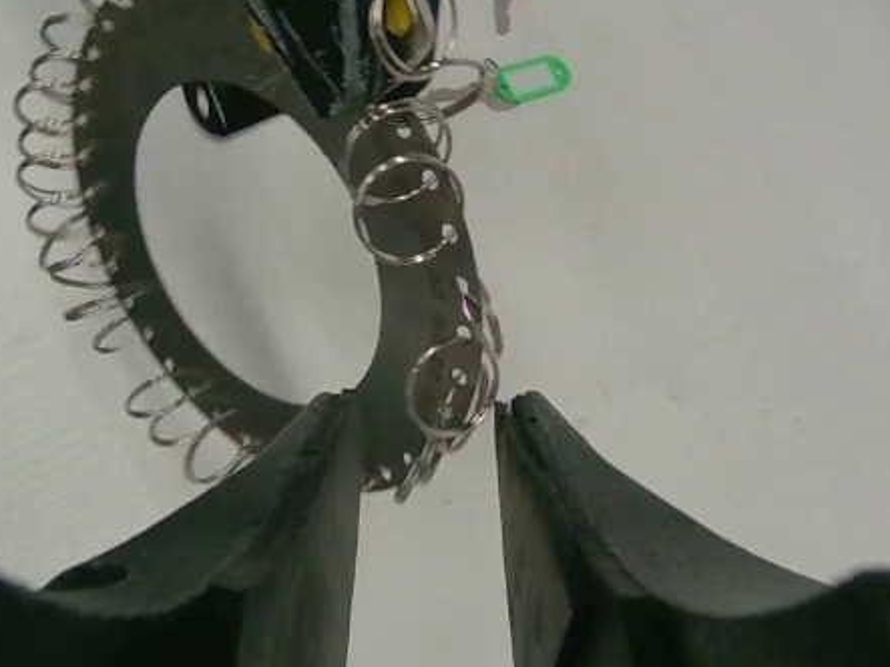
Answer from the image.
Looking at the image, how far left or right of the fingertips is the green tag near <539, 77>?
5.7 cm right.
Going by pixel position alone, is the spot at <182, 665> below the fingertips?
Yes.
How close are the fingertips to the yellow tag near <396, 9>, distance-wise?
About 6.9 cm.
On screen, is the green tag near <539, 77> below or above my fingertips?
Above.
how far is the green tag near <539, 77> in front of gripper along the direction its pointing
About 31.7 cm.
